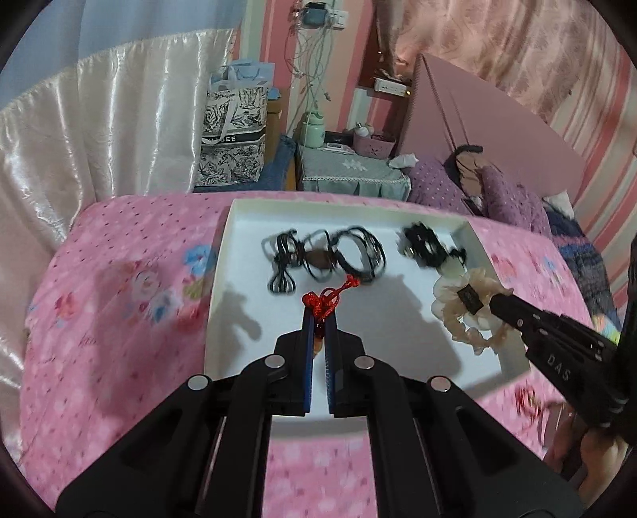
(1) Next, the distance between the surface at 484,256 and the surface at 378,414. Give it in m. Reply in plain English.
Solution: 0.323 meters
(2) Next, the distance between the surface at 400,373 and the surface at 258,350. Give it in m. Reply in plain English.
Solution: 0.135 meters
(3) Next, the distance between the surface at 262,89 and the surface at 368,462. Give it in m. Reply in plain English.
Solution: 0.857 meters
